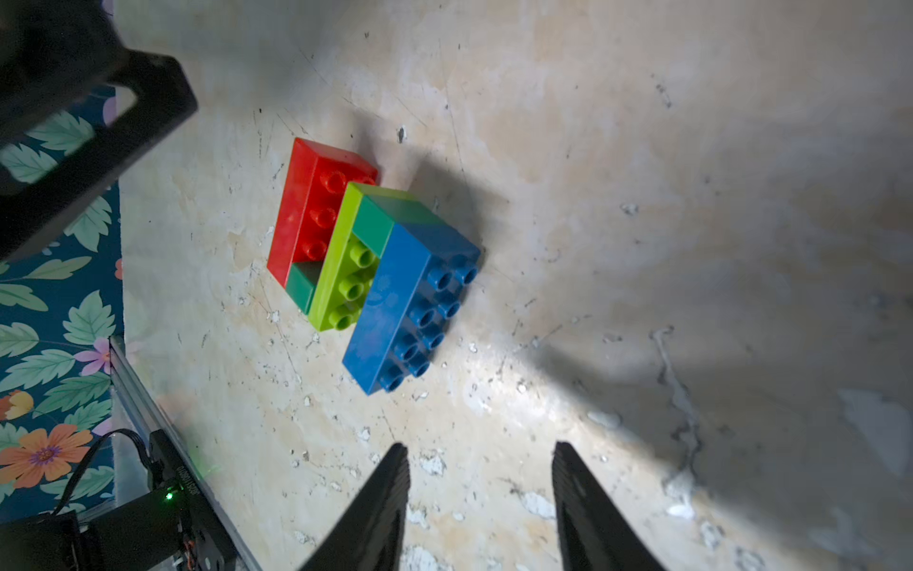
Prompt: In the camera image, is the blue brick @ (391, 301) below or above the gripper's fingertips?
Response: above

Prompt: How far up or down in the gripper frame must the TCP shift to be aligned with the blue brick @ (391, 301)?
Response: 3 centimeters up

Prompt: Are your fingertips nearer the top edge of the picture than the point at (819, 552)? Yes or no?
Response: yes

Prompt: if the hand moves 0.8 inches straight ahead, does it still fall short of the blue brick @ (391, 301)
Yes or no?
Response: yes

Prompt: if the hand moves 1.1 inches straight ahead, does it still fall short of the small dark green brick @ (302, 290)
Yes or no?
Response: yes

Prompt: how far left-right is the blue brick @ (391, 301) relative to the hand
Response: 3 centimeters to the left

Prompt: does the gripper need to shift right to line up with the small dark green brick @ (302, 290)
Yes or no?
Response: no

